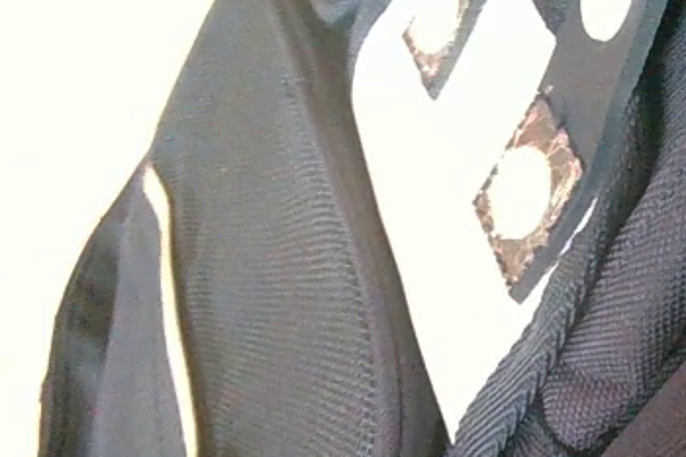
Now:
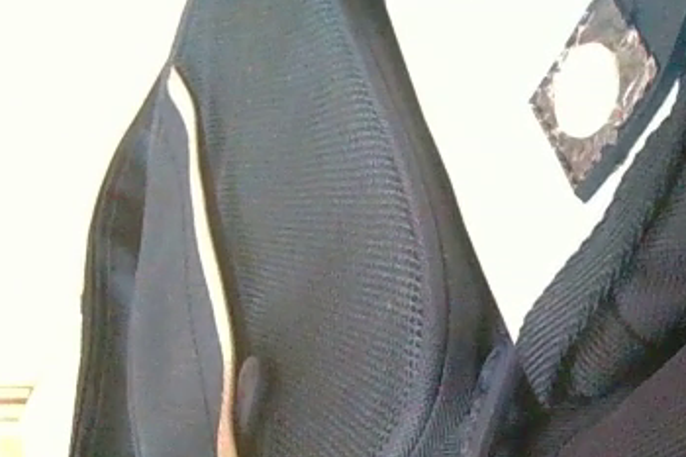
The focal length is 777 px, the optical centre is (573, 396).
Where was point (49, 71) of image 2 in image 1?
[10, 104]
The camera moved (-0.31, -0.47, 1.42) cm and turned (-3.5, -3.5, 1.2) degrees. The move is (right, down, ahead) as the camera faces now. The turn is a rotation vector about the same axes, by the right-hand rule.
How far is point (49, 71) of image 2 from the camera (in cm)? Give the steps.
In image 1: (10, 104)
Lens distortion: too large to triangulate
Depth ≈ 43.9 cm
